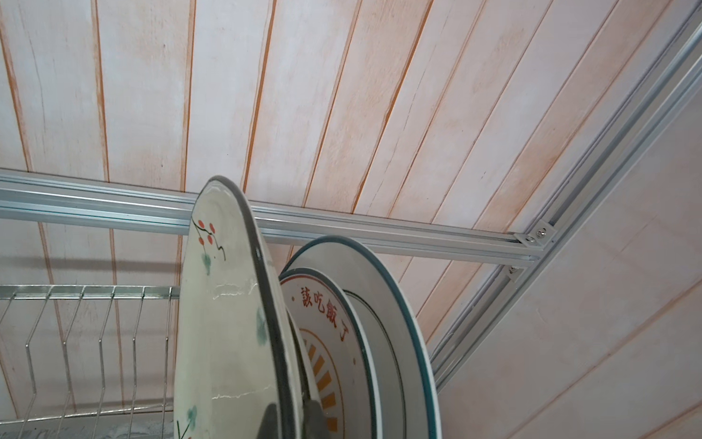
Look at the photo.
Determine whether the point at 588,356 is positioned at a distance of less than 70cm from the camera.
yes
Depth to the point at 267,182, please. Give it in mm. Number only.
362
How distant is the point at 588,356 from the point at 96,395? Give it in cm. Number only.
72.0
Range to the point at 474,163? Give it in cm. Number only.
44.4
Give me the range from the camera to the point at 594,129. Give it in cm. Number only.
47.2
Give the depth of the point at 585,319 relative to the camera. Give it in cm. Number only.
49.6
